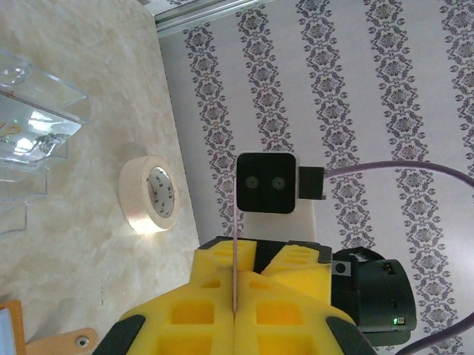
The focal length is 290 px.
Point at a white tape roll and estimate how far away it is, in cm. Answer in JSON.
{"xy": [141, 195], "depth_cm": 39.3}
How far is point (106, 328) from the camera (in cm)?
33.0
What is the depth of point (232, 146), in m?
0.691
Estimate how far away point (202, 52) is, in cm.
69.0
